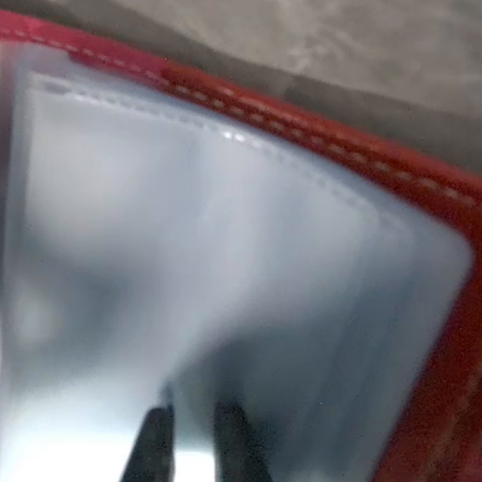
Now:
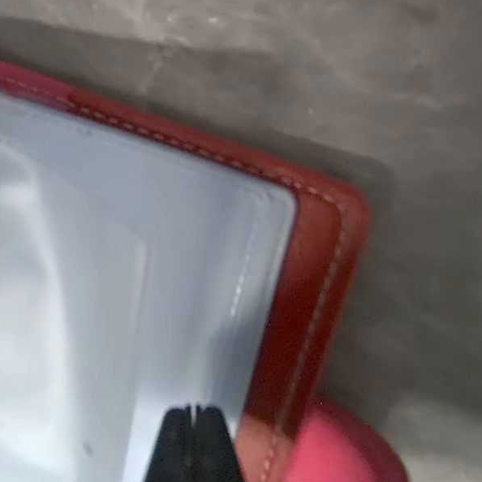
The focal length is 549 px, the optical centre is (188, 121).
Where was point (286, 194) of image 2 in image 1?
[469, 251]
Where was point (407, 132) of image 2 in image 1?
out of view
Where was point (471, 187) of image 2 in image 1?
out of view
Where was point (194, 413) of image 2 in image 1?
moved
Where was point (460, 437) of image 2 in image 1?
out of view
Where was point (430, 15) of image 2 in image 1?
out of view
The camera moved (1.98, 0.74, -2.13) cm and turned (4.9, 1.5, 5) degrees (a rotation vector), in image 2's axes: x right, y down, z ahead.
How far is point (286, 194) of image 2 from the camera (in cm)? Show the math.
In image 1: (469, 251)
Lens distortion: small, but non-square pixels can throw off triangulation
Depth: about 9.3 cm
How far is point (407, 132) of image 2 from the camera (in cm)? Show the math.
In image 1: out of view, so can't triangulate
Depth: about 9.1 cm
